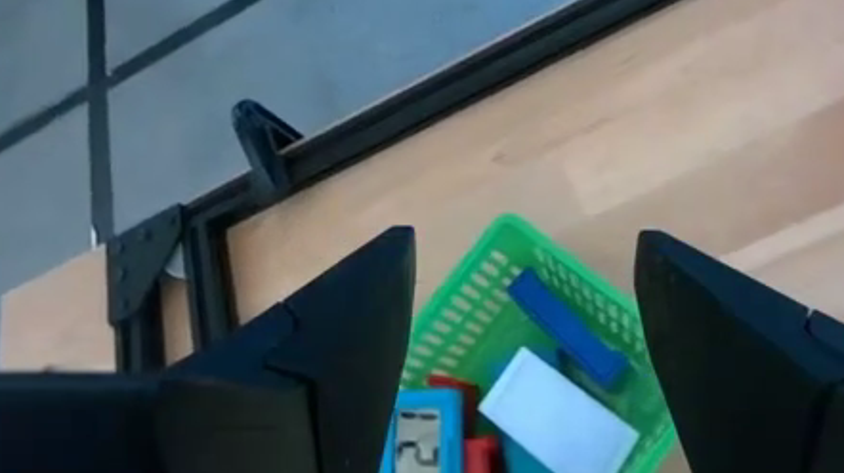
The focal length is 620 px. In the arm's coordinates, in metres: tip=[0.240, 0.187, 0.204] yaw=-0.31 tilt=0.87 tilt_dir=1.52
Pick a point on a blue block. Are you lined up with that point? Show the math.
Blue block: at (606, 367)
Where the gripper would land, going straight down: (613, 381)
Error right in the picture: about -0.003 m
Error up in the picture: about 0.006 m
Picture right, in the arm's axes = (cos(yaw), sin(yaw)) = (cos(-0.31), sin(-0.31)) = (0.952, -0.305)
Picture up, in the arm's axes = (-sin(yaw), cos(yaw)) = (0.305, 0.952)
Move = error right * picture right + error up * picture up = -0.003 * (0.952, -0.305) + 0.006 * (0.305, 0.952) = (-0.001, 0.007) m
Goal = tip + move = (0.240, 0.187) + (-0.001, 0.007) = (0.239, 0.194) m
Length of the move = sqrt((-0.001)^2 + 0.007^2) = 0.007 m
Lined up (within 0.02 m)? 0.007 < 0.02, so yes
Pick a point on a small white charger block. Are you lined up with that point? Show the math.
Small white charger block: at (568, 430)
Where the gripper would land, going straight down: (613, 381)
Error right in the picture: about -0.021 m
Error up in the picture: about -0.018 m
Picture right, in the arm's axes = (cos(yaw), sin(yaw)) = (cos(-0.31), sin(-0.31)) = (0.952, -0.305)
Picture up, in the arm's axes = (-sin(yaw), cos(yaw)) = (0.305, 0.952)
Move = error right * picture right + error up * picture up = -0.021 * (0.952, -0.305) + (-0.018) * (0.305, 0.952) = (-0.025, -0.011) m
Goal = tip + move = (0.240, 0.187) + (-0.025, -0.011) = (0.215, 0.176) m
Length of the move = sqrt((-0.025)^2 + (-0.011)^2) = 0.027 m
Lined up (within 0.02 m)? 0.027 >= 0.02, so no
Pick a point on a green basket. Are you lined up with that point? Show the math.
Green basket: at (470, 325)
Where the gripper would land, going straight down: (613, 381)
Error right in the picture: about -0.068 m
Error up in the picture: about 0.031 m
Picture right, in the arm's axes = (cos(yaw), sin(yaw)) = (cos(-0.31), sin(-0.31)) = (0.952, -0.305)
Picture up, in the arm's axes = (-sin(yaw), cos(yaw)) = (0.305, 0.952)
Move = error right * picture right + error up * picture up = -0.068 * (0.952, -0.305) + 0.031 * (0.305, 0.952) = (-0.055, 0.050) m
Goal = tip + move = (0.240, 0.187) + (-0.055, 0.050) = (0.185, 0.237) m
Length of the move = sqrt((-0.055)^2 + 0.050^2) = 0.074 m
Lined up (within 0.02 m)? 0.074 >= 0.02, so no
